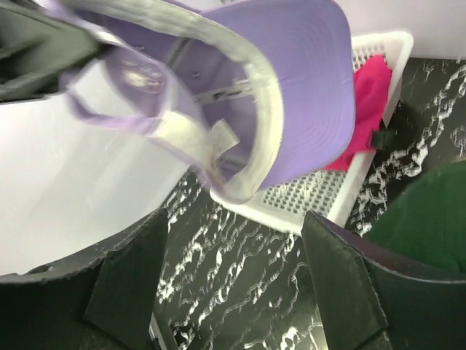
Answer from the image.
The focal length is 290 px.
To grasp the basket near 329,193, the jaws have to slide right.
The axial distance from the jaws to the basket near 329,193 is 21 cm.
